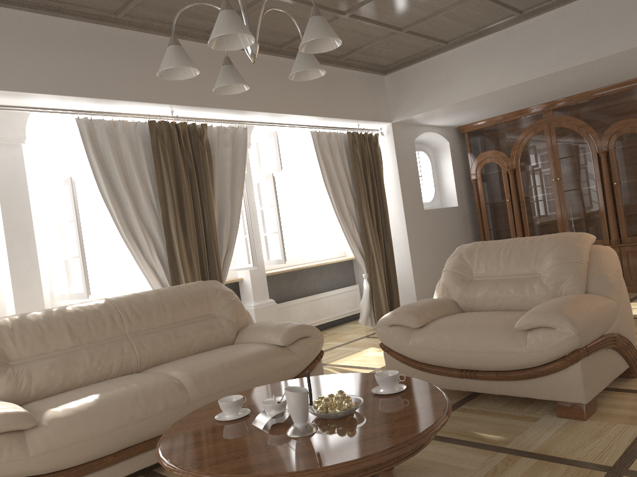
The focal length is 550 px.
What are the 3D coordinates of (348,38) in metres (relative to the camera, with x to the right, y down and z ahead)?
(0.28, -1.87, 5.15)

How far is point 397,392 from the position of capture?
91.0 inches

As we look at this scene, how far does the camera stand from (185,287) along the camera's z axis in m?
3.80

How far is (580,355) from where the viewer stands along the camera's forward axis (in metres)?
2.72

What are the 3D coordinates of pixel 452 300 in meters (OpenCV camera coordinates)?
(0.93, 0.43, 3.81)

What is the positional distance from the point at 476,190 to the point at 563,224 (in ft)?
3.97

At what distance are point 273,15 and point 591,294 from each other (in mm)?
3120

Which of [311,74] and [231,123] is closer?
[311,74]

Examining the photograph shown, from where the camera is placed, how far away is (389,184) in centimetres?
654

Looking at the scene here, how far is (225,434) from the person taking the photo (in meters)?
2.10

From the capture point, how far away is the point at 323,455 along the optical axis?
1.76 metres

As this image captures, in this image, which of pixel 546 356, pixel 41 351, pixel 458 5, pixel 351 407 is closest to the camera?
pixel 351 407

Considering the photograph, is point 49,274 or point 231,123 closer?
point 49,274

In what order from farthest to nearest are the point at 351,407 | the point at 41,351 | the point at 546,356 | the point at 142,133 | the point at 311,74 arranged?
the point at 142,133
the point at 41,351
the point at 546,356
the point at 311,74
the point at 351,407

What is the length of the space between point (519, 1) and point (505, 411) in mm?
3624

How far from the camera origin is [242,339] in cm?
371

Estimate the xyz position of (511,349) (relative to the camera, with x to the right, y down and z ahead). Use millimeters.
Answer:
(1023, 593, 2930)

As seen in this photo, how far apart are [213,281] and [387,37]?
115 inches

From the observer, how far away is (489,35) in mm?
5500

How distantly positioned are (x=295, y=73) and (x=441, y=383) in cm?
200

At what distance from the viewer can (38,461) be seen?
2.34m

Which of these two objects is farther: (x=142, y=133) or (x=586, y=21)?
(x=586, y=21)

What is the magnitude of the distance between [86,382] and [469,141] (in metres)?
5.80
